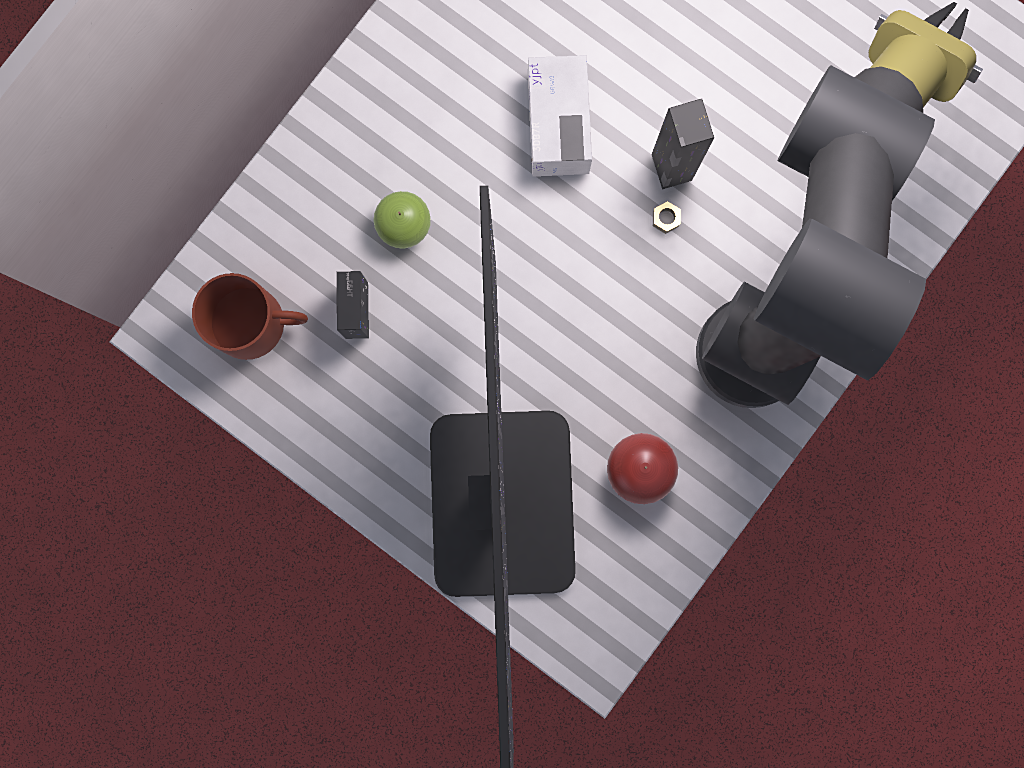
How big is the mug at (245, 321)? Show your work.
True size ≈ 10.9 cm
Opposite edges: (199, 290), (276, 342)
Apparent size = √((276 − 199)² + (342 − 290)²) = 93 px
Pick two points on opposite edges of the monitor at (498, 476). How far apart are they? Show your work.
True size ≈ 16.9 cm
Opposite edges: (431, 479), (571, 473)
Apparent size = √((571 − 431)² + (479 − 473)²) = 140 px
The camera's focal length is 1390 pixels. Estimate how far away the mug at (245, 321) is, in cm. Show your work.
Distance = focal length × true size ÷ apparent size = 1390 × 10.9 ÷ 93 = 162.9 cm
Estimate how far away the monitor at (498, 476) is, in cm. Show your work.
Distance = focal length × true size ÷ apparent size = 1390 × 16.9 ÷ 140 = 167.8 cm
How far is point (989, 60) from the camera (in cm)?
173.2
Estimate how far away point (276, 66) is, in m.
2.039
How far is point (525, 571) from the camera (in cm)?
166.9
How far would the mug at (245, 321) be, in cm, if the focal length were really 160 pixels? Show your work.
Distance = focal length × true size ÷ apparent size = 160 × 10.9 ÷ 93 = 18.8 cm
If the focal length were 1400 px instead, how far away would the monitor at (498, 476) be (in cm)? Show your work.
Distance = focal length × true size ÷ apparent size = 1400 × 16.9 ÷ 140 = 169.0 cm
